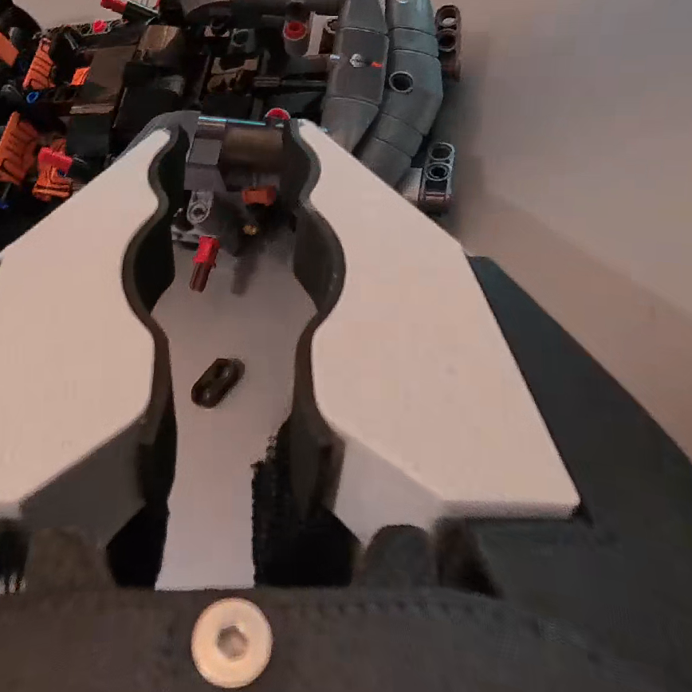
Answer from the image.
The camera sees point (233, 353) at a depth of 19.3 centimeters.
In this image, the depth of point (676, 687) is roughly 6.3 centimeters.
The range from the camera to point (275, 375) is 18.8 centimeters.
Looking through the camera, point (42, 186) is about 19.5 centimeters away.
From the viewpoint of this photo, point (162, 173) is 10.9 centimeters away.
